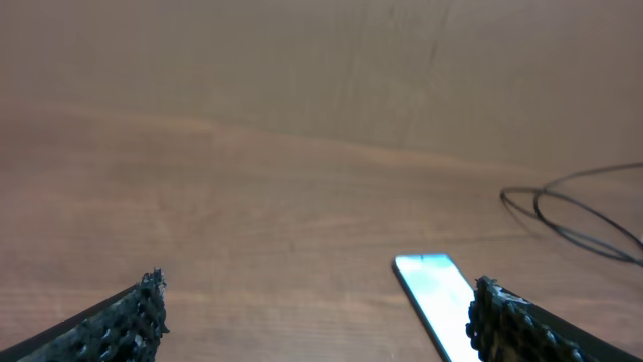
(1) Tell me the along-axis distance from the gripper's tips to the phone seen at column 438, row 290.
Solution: 18.0 cm
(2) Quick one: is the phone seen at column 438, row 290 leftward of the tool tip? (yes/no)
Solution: No
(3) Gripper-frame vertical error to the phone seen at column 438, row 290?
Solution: Down: 17.4 cm
